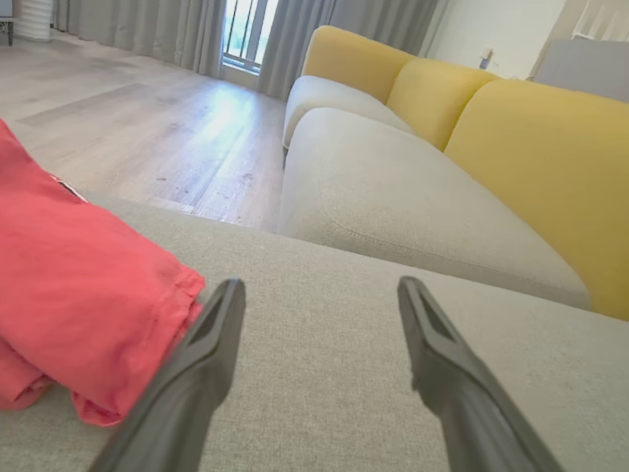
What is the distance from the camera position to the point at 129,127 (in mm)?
1705

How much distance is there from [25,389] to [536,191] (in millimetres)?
1113

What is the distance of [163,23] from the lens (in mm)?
3271

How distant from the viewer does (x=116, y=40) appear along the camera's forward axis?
327.8 centimetres

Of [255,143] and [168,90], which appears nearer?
[255,143]

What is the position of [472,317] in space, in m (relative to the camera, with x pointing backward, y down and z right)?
(-0.379, 0.081, 0.156)

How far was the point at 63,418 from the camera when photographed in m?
0.183

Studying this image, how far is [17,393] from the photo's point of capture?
16.6 centimetres

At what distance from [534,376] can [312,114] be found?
1.248m

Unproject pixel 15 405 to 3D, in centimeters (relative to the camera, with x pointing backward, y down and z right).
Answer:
(-17.8, 8.0, -14.1)

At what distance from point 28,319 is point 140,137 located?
5.392ft

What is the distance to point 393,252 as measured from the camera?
2.048 ft

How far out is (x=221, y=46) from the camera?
131.86 inches

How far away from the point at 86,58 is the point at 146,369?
3057 mm

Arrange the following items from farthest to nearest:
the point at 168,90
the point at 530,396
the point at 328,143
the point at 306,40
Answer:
the point at 306,40, the point at 168,90, the point at 328,143, the point at 530,396

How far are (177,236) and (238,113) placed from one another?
7.666ft

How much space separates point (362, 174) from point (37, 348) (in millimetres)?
701

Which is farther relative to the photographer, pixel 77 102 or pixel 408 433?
pixel 77 102

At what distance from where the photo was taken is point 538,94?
120.0 centimetres

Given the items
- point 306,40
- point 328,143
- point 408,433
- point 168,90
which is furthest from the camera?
point 306,40

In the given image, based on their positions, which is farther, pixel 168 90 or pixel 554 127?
pixel 168 90

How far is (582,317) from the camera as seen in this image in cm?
48.3

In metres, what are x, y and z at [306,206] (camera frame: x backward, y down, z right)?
(-0.719, -0.053, -0.014)
